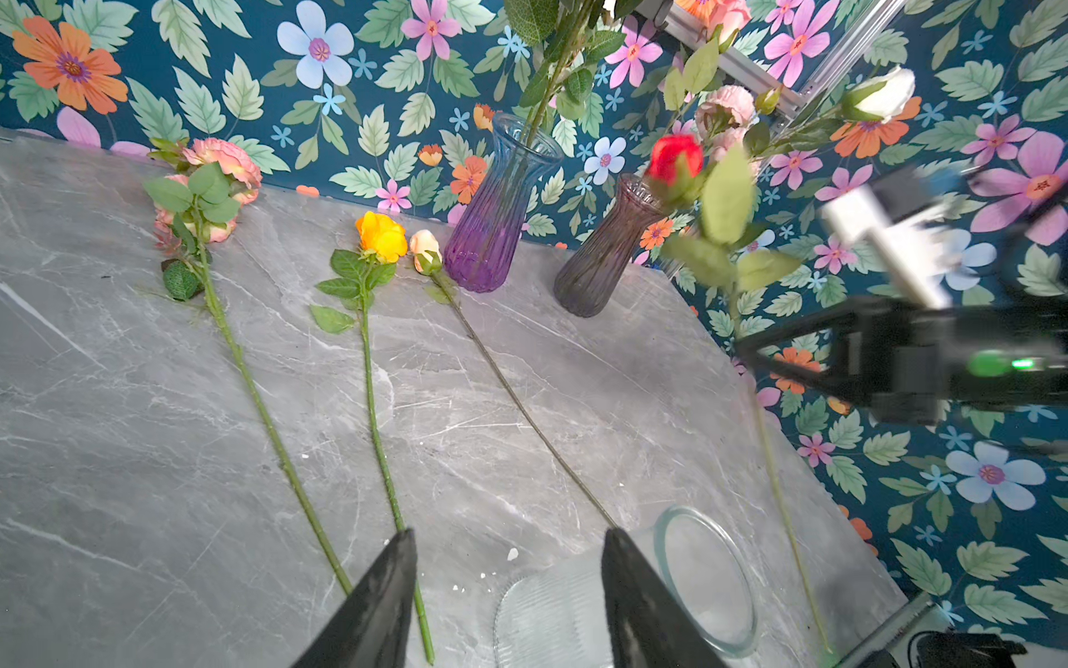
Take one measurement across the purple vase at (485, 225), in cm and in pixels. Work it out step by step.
Real size ≈ 21.2 cm
Opposite edges: (458, 283), (525, 145)
Size in pixels = sqrt((525 - 458)^2 + (283 - 145)^2) = 153 px
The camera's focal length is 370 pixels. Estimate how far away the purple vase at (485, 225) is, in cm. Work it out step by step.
Distance = focal length * real size / size in pixels = 370 * 21.2 / 153 = 51.3 cm
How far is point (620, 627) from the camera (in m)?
0.082
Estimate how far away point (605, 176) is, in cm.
76.0
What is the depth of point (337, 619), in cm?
6.2
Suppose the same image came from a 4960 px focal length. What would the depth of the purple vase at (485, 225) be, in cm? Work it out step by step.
Distance = focal length * real size / size in pixels = 4960 * 21.2 / 153 = 687.3 cm
